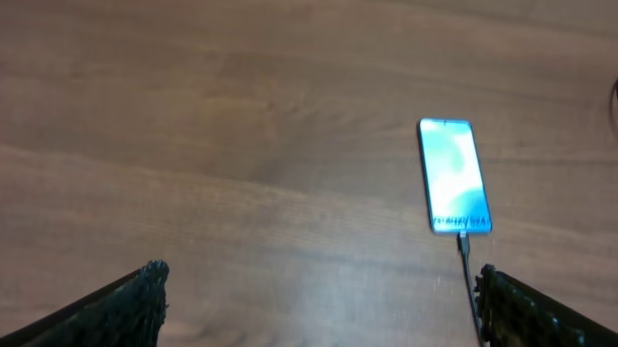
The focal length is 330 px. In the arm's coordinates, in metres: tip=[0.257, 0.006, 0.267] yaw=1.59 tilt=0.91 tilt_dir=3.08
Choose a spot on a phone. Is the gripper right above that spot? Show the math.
Phone: pixel (459, 206)
Spot straight below the gripper: (296, 314)
Error right in the image ≈ 0.193 m
Error up in the image ≈ 0.124 m
Image right, in the arm's axes = (cos(yaw), sin(yaw)) = (cos(1.59), sin(1.59)) = (-0.019, 1.000)
Image up, in the arm's axes = (-sin(yaw), cos(yaw)) = (-1.000, -0.019)
Move = error right × image right + error up × image up = 0.193 × (-0.019, 1.000) + 0.124 × (-1.000, -0.019) = (-0.128, 0.191) m
Goal = tip + move = (0.257, 0.006) + (-0.128, 0.191) = (0.129, 0.197) m
Length of the move = √((-0.128)² + 0.191²) = 0.230 m
Lined up (within 0.02 m)? 0.230 ≥ 0.02, so no
